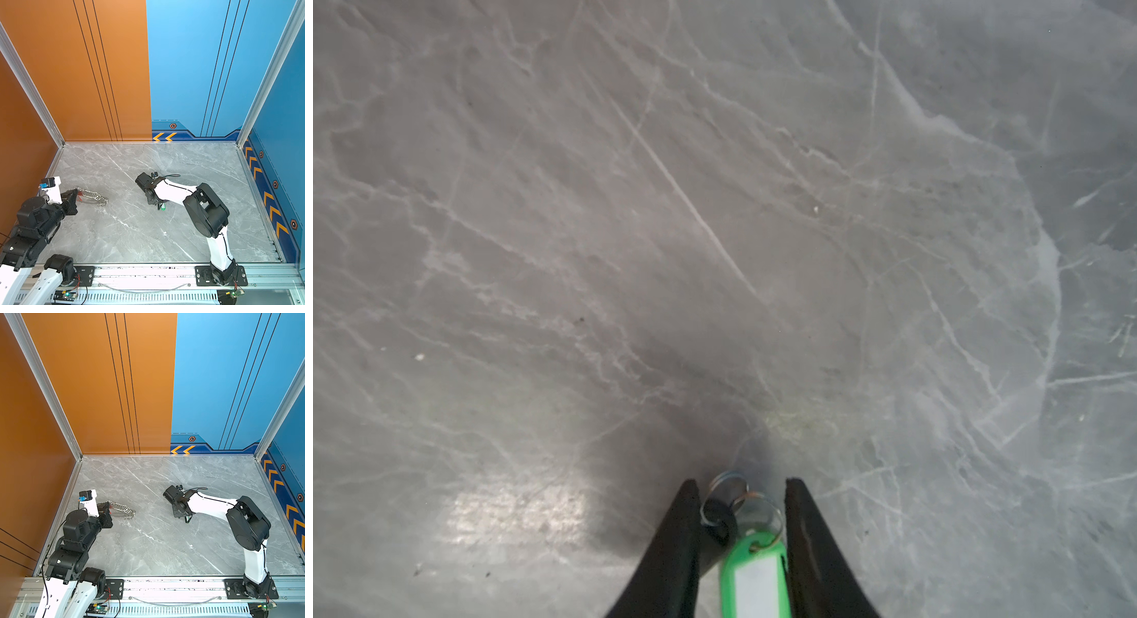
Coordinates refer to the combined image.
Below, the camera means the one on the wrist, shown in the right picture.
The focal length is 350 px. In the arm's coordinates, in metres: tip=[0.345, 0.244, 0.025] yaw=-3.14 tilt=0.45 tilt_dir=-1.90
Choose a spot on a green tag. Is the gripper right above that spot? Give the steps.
Green tag: pixel (755, 572)
Where the gripper would land: (732, 472)
Gap right in the picture ≈ 0.006 m
Gap up in the picture ≈ -0.025 m
Picture right, in the arm's axes = (cos(yaw), sin(yaw)) = (cos(-3.14), sin(-3.14)) = (-1.000, -0.002)
Picture up, in the arm's axes = (-sin(yaw), cos(yaw)) = (0.002, -1.000)
Move = gap right * picture right + gap up * picture up = 0.006 * (-1.000, -0.002) + (-0.025) * (0.002, -1.000) = (-0.006, 0.025) m
New position = tip + move = (0.345, 0.244) + (-0.006, 0.025) = (0.339, 0.269) m
Length of the move = sqrt((-0.006)^2 + 0.025^2) = 0.026 m
Lined up (within 0.02 m)? 0.026 >= 0.02, so no
